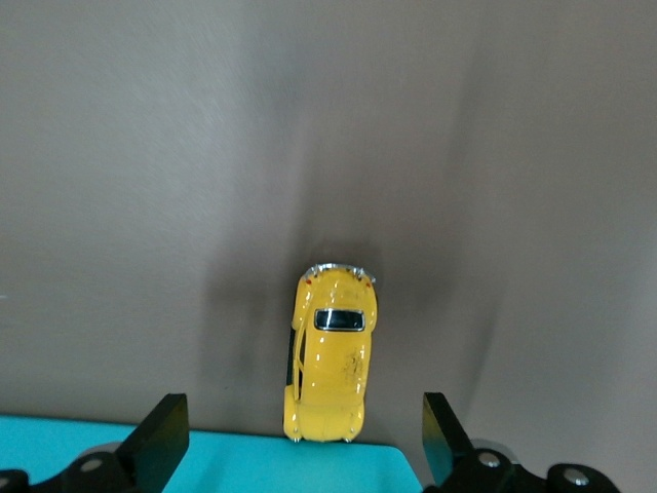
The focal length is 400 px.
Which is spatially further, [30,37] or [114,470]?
[30,37]

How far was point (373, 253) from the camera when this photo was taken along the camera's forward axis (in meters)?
0.228

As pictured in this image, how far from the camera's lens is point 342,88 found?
205 mm

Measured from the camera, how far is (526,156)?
226 millimetres

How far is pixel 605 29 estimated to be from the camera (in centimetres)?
21.5

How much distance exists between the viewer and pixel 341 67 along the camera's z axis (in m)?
0.202

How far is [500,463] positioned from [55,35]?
0.245 m

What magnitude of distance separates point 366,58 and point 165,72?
0.100 metres

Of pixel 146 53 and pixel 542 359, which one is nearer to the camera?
pixel 146 53

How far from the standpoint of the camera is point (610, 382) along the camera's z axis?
0.273 meters

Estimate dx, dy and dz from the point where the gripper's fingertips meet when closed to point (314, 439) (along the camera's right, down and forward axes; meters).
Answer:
(0.000, 0.048, 0.068)

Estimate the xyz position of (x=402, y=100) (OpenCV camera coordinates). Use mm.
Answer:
(38, -80, 210)

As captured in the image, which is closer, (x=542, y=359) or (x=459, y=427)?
(x=459, y=427)

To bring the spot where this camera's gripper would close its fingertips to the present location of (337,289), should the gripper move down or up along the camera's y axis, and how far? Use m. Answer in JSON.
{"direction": "up", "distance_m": 0.043}

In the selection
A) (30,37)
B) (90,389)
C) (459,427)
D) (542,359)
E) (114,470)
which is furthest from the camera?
(542,359)

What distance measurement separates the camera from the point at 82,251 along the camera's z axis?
0.680ft

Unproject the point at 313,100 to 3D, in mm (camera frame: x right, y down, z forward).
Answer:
(-9, -78, 204)

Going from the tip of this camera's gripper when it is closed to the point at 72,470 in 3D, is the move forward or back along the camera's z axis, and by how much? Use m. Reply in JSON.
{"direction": "back", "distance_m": 0.063}

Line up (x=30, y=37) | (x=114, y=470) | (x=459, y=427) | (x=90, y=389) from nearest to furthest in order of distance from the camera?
(x=114, y=470) < (x=459, y=427) < (x=30, y=37) < (x=90, y=389)

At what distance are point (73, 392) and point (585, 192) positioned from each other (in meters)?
0.321

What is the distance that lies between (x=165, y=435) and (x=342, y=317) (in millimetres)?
95

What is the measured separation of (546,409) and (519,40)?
23.4cm

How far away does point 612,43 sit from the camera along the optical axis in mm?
217

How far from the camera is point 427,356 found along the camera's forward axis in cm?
24.9

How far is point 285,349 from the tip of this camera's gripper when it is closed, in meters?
0.073

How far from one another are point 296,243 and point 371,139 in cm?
7.0

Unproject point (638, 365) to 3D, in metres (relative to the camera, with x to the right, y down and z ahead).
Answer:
(0.211, 0.079, 0.272)
